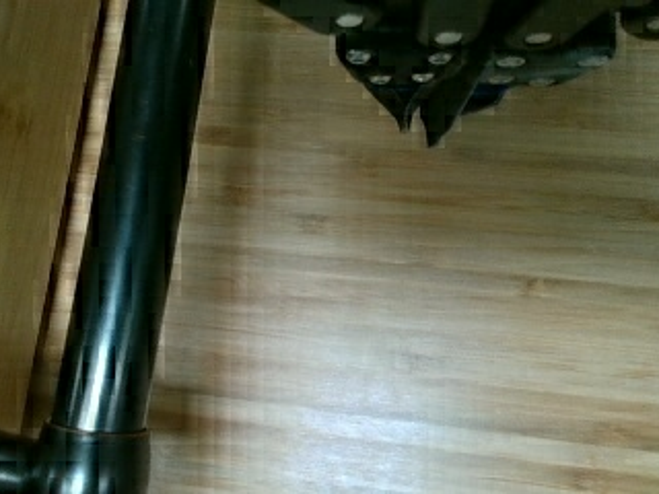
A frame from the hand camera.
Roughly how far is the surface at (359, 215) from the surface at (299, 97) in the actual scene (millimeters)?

Looks like 48 millimeters.

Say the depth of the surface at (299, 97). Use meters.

Looks like 0.229 meters.

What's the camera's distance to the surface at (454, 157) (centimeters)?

Roughly 22.2 centimeters.

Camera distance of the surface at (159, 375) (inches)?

Roughly 8.6 inches from the viewpoint.

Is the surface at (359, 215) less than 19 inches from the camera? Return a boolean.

true

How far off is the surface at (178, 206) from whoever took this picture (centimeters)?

Estimated at 16.3 centimeters.

